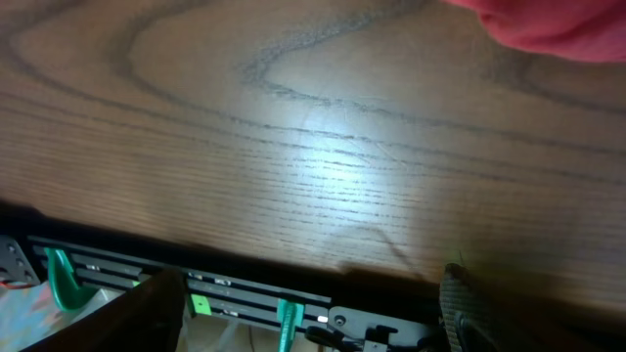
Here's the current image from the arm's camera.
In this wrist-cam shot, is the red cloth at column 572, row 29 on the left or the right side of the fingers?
The lateral correction needed for the red cloth is to the right.
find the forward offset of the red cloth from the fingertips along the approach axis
Counting only the direction the gripper points, the red cloth is ahead of the jaw tips by 7.8 cm.
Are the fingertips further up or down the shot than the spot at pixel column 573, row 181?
The fingertips are further down in the shot.
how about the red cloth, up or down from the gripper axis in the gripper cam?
In the gripper's camera frame, the direction toward the red cloth is up.
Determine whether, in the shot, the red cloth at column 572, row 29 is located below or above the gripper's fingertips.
The red cloth at column 572, row 29 appears above the gripper's fingertips in the shot.
